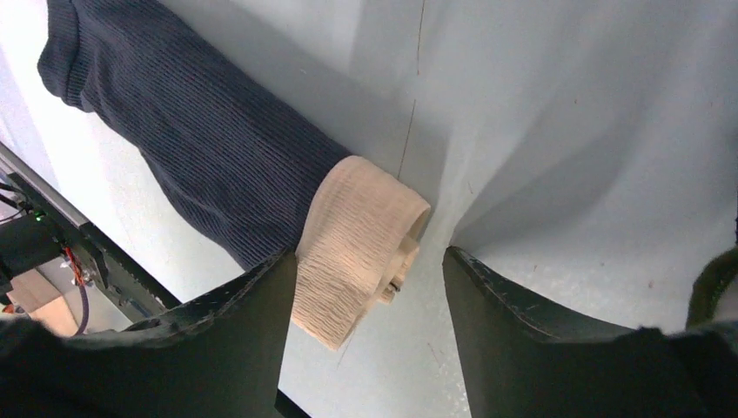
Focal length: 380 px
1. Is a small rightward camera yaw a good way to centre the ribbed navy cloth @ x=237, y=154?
No
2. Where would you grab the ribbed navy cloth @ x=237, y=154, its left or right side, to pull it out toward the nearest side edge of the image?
Left
